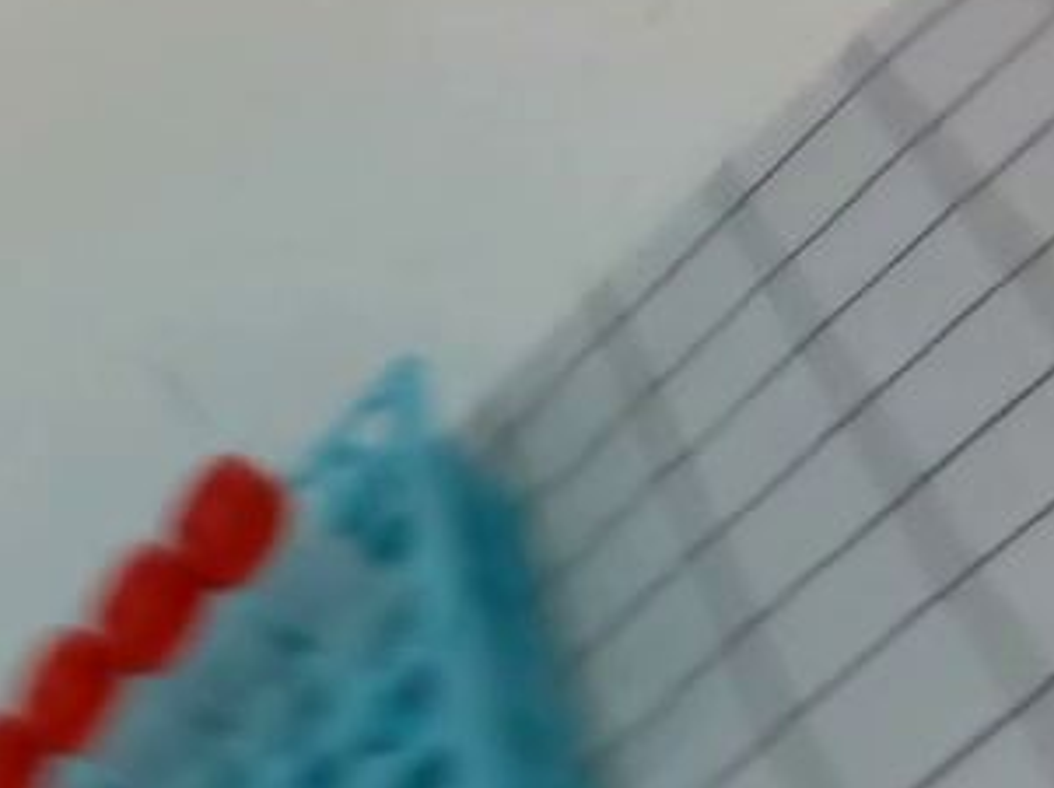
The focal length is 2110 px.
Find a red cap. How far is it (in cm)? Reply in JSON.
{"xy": [229, 523], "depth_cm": 40.2}
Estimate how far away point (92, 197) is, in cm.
51.0
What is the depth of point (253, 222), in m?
0.515
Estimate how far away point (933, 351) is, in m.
0.406
